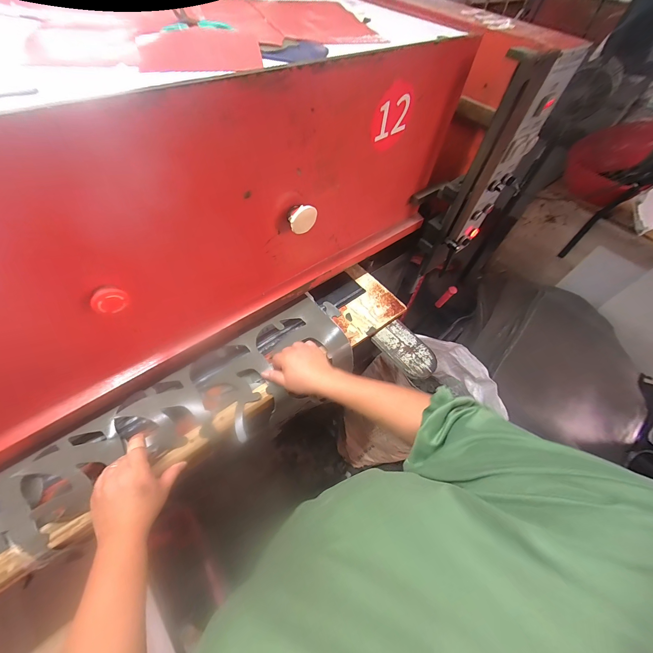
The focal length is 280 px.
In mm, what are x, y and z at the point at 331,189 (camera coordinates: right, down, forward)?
(8, -242, 500)

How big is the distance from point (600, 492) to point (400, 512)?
0.148 m

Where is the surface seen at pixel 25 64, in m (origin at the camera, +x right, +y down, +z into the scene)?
(-0.300, -0.262, 0.283)

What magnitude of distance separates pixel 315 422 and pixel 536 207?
1.975 metres

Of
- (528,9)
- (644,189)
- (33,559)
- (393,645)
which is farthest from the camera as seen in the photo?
(644,189)

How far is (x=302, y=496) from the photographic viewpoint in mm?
1429

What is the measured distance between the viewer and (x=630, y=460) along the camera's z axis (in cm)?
120.2

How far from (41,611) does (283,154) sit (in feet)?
3.104

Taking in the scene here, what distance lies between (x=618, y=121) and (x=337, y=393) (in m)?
2.759

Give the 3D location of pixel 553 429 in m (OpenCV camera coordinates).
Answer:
(0.925, 0.420, 1.158)

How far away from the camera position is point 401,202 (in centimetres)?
68.7

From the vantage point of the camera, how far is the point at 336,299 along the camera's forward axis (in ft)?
2.220

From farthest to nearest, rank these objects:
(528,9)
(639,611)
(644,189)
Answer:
(644,189) → (528,9) → (639,611)

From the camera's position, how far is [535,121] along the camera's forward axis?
2.201 feet

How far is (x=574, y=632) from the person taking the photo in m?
0.142

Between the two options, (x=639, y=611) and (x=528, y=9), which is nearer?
(x=639, y=611)

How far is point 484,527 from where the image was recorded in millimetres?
211

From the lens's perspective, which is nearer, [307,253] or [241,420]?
[241,420]

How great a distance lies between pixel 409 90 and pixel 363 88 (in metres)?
0.109

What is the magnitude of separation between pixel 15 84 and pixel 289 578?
1.606ft

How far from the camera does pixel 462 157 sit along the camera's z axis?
749 mm

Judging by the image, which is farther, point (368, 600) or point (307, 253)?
point (307, 253)

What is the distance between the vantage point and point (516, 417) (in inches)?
46.53
